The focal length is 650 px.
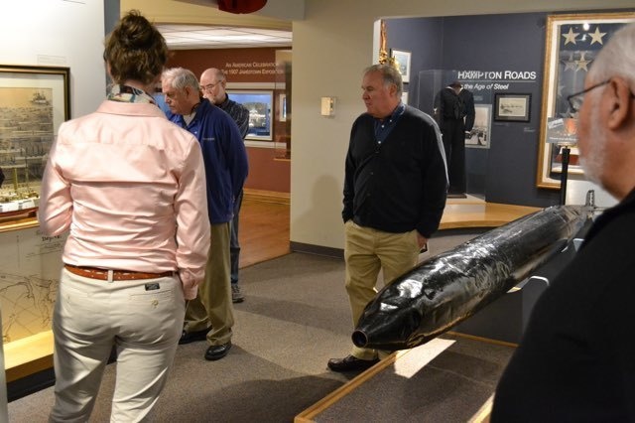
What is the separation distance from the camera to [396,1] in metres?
5.51

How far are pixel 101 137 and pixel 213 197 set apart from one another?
1602 mm

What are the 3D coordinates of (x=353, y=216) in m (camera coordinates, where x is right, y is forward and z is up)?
(0.19, 3.37, -0.03)

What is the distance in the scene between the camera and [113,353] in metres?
3.53

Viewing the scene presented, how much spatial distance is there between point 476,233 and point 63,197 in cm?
619

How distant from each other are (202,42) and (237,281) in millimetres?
5708

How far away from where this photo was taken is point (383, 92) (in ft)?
10.1

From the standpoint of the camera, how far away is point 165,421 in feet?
9.62

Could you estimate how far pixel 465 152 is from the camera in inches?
315

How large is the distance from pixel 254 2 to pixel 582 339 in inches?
184

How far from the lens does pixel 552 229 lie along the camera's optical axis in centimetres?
310

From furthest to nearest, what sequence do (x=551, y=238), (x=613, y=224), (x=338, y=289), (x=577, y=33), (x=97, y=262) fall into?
(x=577, y=33) > (x=338, y=289) > (x=551, y=238) > (x=97, y=262) > (x=613, y=224)

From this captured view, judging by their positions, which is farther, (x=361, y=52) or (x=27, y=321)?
(x=361, y=52)

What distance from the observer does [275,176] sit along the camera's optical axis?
9719mm

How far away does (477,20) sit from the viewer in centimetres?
840

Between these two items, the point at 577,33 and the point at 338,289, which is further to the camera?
the point at 577,33

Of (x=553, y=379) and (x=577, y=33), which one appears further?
(x=577, y=33)

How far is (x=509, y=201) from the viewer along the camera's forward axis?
27.6 feet

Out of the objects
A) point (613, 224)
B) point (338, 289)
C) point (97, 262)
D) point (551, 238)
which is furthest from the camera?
point (338, 289)

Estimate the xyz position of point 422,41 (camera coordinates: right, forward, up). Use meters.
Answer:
(1.31, 8.12, 2.12)

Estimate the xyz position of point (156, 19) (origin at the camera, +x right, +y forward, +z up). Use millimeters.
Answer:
(-1607, 6480, 1914)

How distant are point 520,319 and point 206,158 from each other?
1766mm

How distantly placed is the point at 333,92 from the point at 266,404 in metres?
3.47
